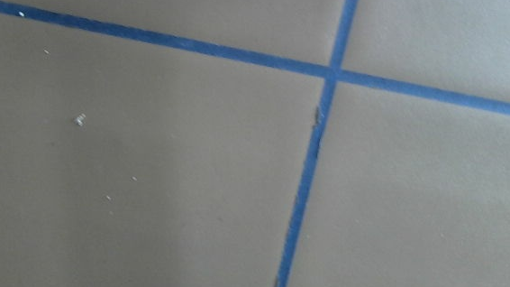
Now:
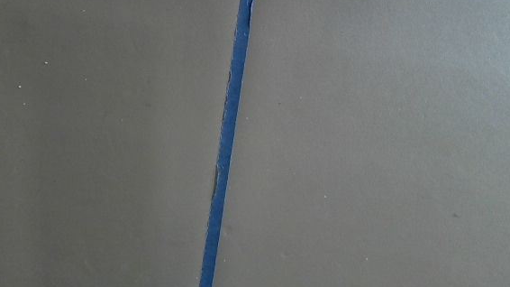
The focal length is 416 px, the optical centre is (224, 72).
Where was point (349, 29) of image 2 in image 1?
[404, 165]
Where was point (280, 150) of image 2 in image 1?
[335, 265]
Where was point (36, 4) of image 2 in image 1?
[131, 128]
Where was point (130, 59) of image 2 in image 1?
[210, 179]
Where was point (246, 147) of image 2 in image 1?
[305, 261]
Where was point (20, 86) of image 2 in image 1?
[110, 197]
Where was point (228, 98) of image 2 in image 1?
[293, 218]
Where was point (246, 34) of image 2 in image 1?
[314, 164]
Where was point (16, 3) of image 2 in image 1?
[114, 125]
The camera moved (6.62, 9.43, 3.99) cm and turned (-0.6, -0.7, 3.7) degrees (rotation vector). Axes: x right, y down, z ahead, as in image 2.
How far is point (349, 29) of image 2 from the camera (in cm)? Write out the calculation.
In image 1: (404, 165)
Lens distortion: small
With the camera's turn undone = (404, 165) rotated by (0.6, 0.7, -3.7) degrees = (415, 149)
Parallax in y = 149 - 29 = 120 px
Pixels from centre = 149 - 72 = 77 px
Depth = (focal length * move down - pixels from centre * move ahead) / parallax = (416 * 9.43 - 77 * 3.99) / 120 = (3922.88 - 307.23) / 120 = 3615.65 / 120 = 30.1 cm
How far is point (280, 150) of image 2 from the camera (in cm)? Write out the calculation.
In image 1: (335, 265)
Lens distortion: small
With the camera's turn undone = (335, 265) rotated by (0.6, 0.7, -3.7) degrees = (352, 253)
Parallax in y = 253 - 150 = 103 px
Pixels from centre = 253 - 72 = 181 px
Depth = (focal length * move down - pixels from centre * move ahead) / parallax = (416 * 9.43 - 181 * 3.99) / 103 = (3922.88 - 722.19) / 103 = 3200.69 / 103 = 31.1 cm
